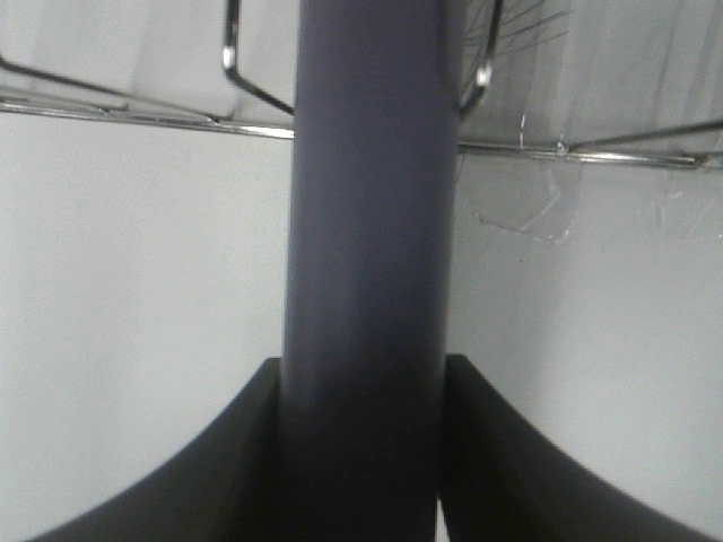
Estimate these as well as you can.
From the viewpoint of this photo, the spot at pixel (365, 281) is 3.6 inches away.
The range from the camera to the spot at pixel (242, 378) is 8.1 inches.
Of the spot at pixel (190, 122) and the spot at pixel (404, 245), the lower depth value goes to the spot at pixel (404, 245).
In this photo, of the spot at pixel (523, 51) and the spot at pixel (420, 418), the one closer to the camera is the spot at pixel (420, 418).
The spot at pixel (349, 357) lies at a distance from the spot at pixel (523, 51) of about 4.8 inches.
